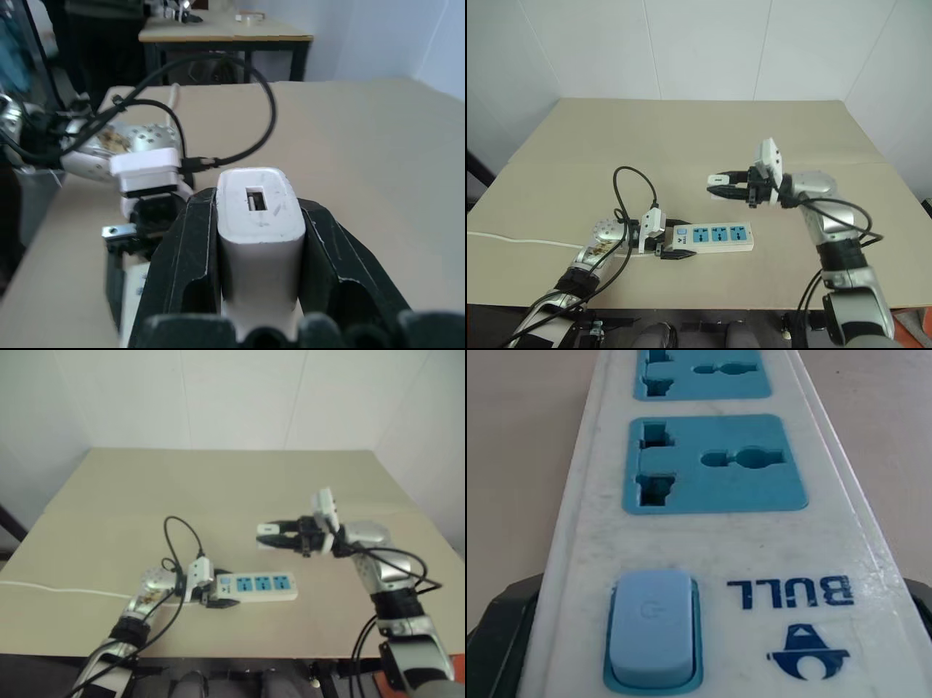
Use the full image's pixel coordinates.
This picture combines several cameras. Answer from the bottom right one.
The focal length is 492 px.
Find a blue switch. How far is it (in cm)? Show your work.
Position in the image: (652, 631)
Edge pixels: (607, 632), (701, 632)
Size in the image = 701 - 607 = 94 px
Real size ≈ 1.3 cm
Distance = focal length × real size / size in the image = 492 × 1.3 / 94 = 6.8 cm
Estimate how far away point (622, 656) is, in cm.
6.3
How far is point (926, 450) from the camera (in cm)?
15.9
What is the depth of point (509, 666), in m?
0.066
